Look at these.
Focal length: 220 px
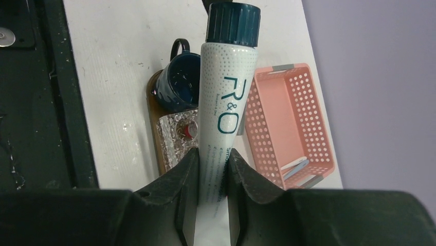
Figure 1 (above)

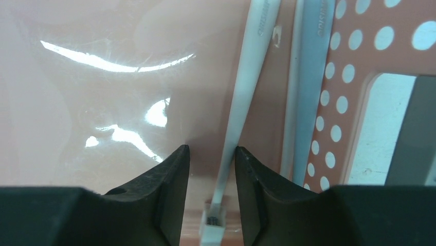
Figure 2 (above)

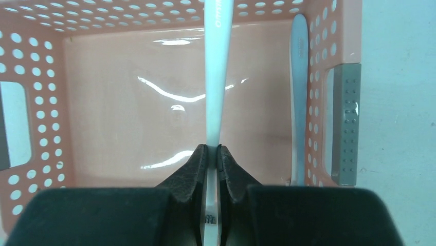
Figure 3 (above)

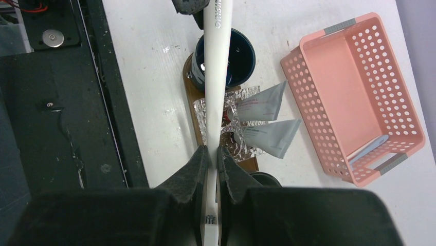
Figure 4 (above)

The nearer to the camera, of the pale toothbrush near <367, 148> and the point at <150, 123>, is the point at <150, 123>.
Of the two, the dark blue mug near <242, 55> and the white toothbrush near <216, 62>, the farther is the dark blue mug.
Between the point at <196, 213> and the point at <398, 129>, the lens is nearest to the point at <196, 213>.
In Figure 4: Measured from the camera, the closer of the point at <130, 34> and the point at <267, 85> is the point at <130, 34>.
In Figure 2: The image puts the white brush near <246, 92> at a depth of 131 mm.
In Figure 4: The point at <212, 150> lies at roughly 137 mm from the camera.
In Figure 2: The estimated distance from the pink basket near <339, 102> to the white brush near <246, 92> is 49 mm.
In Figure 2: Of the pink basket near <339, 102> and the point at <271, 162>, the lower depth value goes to the pink basket near <339, 102>.
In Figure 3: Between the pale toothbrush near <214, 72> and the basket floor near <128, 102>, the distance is 158 mm.
